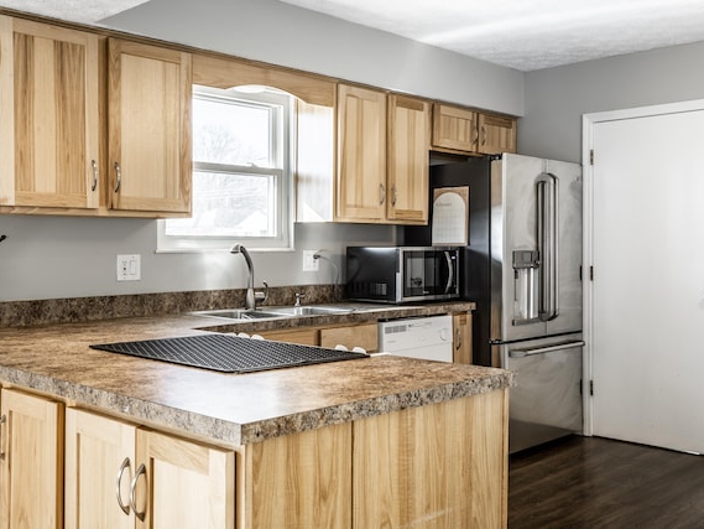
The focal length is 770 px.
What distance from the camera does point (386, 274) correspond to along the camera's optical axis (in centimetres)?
433

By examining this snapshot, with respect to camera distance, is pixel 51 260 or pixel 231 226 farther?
pixel 231 226

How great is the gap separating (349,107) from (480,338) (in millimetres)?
1532

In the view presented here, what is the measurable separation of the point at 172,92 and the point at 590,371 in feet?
10.6

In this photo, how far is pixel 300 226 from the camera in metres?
4.35

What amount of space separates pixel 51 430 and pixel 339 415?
86 centimetres

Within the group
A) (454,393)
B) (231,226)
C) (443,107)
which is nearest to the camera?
(454,393)

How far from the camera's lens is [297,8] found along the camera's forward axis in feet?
12.9

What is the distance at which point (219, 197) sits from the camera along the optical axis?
402cm

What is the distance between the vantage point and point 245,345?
2.43 m

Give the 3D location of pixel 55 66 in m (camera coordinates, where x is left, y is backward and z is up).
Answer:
(1.16, -3.00, 0.78)

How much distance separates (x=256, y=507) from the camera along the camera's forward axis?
145 cm

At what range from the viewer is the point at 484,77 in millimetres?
5073

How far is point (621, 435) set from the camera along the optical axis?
489 centimetres

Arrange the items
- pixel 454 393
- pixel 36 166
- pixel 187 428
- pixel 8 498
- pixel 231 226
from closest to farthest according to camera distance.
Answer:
pixel 187 428
pixel 454 393
pixel 8 498
pixel 36 166
pixel 231 226

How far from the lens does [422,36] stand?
14.8ft

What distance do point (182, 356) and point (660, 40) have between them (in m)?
3.68

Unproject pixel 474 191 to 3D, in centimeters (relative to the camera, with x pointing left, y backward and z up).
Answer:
(-72, -453, 43)

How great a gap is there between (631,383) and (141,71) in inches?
137

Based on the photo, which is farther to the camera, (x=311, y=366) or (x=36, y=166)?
(x=36, y=166)

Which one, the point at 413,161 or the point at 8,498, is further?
the point at 413,161

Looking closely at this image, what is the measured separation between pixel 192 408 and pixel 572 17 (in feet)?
11.3

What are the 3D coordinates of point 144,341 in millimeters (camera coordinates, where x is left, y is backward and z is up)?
(702, -2583, -259)
